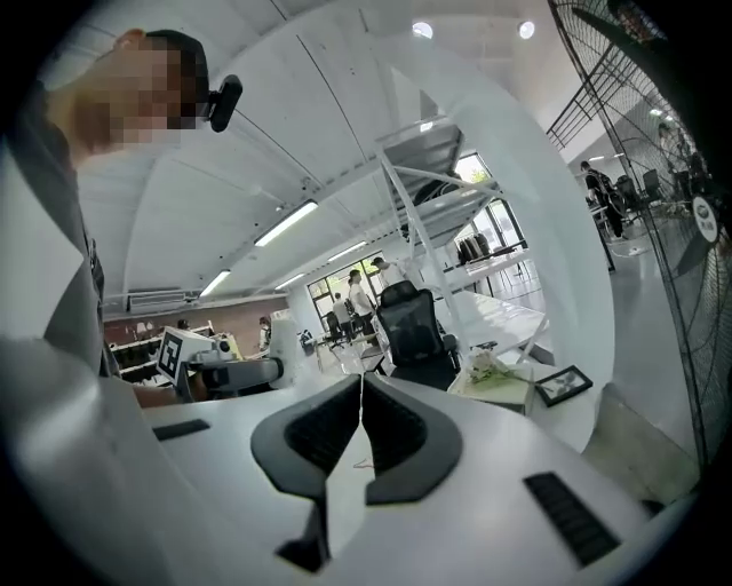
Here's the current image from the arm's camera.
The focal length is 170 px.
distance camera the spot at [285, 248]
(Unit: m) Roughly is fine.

3.8 meters

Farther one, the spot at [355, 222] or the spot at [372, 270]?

the spot at [372, 270]

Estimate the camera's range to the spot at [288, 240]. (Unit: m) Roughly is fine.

3.5 meters

